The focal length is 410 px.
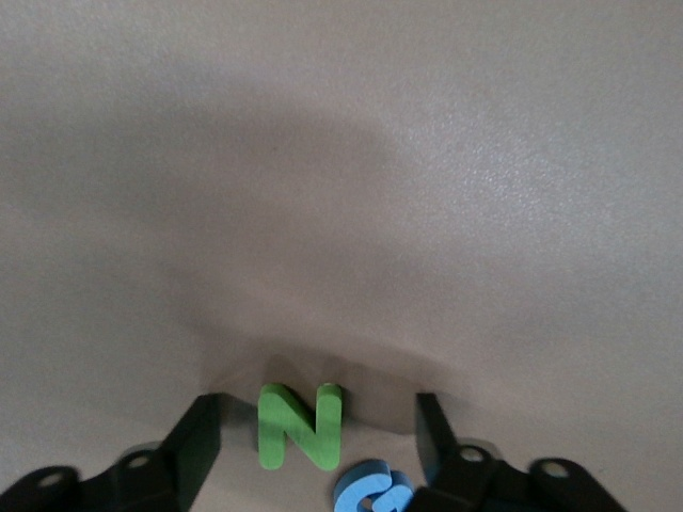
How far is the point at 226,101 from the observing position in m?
0.13

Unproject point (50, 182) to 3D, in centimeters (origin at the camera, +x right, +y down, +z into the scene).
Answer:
(-9.4, -2.4, 13.1)

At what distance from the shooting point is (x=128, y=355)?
145mm

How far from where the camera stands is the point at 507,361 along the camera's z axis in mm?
150

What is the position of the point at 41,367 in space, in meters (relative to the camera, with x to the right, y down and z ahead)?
(-0.108, 0.039, 0.145)

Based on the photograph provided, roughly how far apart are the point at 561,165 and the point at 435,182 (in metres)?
0.04

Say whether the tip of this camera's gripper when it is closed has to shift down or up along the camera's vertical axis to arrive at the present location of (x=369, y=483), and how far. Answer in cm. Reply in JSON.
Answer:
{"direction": "down", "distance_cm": 2.4}

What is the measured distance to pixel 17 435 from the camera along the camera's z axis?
151 millimetres

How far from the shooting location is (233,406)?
15.1cm

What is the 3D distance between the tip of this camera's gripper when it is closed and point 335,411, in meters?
0.02

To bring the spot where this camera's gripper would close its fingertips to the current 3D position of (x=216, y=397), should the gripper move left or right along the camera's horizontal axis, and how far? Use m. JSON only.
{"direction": "left", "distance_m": 0.036}

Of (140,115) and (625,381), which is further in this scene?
(625,381)

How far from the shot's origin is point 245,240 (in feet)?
0.45

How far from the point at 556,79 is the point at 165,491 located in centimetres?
15.6

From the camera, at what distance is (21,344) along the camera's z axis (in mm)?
143

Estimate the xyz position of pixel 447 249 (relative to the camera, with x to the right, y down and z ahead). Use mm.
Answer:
(35, -3, 140)

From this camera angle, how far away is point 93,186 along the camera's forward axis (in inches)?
5.19

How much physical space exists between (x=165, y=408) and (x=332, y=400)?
6.2 cm

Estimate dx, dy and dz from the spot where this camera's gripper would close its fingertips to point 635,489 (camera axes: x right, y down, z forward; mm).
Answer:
(127, 33, 0)

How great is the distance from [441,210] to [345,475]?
106 millimetres

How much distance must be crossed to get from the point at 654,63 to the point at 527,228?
0.06 metres

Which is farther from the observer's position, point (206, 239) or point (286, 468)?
point (286, 468)

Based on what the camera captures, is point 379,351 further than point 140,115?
Yes

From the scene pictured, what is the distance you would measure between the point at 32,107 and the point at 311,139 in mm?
86

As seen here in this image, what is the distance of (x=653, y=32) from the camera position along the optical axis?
0.13 meters
